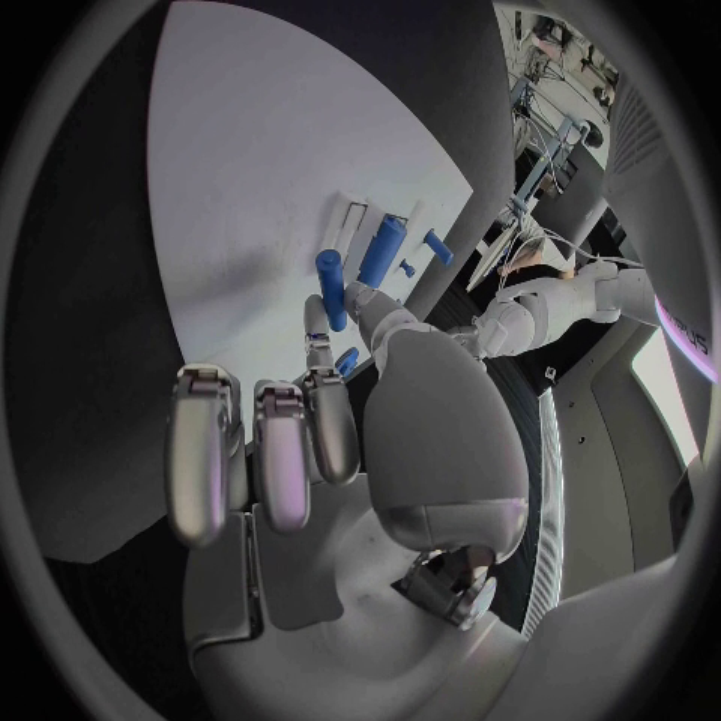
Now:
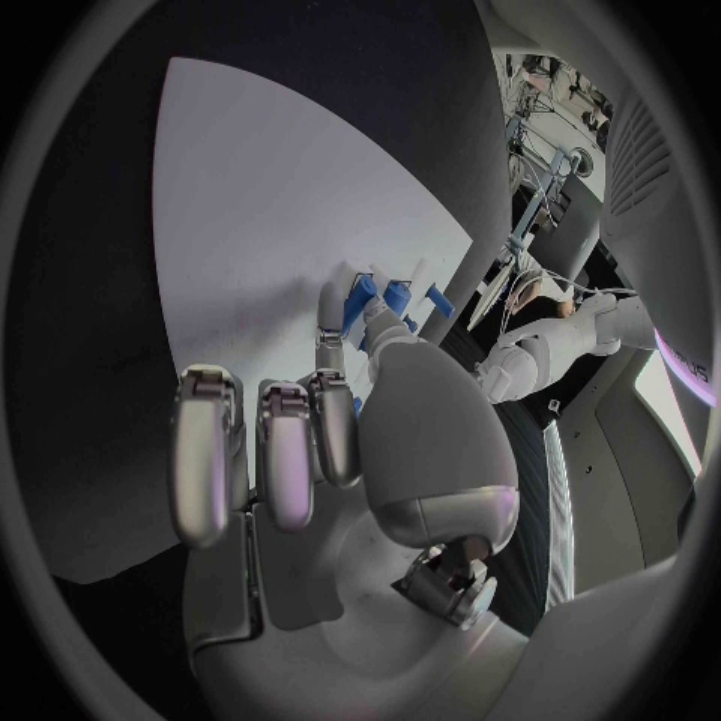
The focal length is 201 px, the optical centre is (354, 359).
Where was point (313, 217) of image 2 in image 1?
[308, 144]
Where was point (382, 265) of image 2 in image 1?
[378, 198]
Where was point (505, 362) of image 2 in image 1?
[502, 317]
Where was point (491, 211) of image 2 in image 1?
[494, 163]
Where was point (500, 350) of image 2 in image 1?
[498, 305]
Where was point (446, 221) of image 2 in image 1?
[446, 165]
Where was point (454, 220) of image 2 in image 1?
[454, 165]
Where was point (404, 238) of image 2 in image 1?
[402, 175]
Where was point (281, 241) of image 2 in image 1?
[277, 166]
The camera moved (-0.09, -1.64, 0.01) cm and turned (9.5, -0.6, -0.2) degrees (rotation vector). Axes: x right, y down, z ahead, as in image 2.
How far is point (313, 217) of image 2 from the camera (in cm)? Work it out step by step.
Match in image 1: (308, 144)
Lens distortion: too large to triangulate
Estimated depth ≈ 9.9 cm
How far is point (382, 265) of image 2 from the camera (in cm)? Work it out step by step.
Match in image 1: (378, 198)
Lens distortion: too large to triangulate
Estimated depth ≈ 17.0 cm
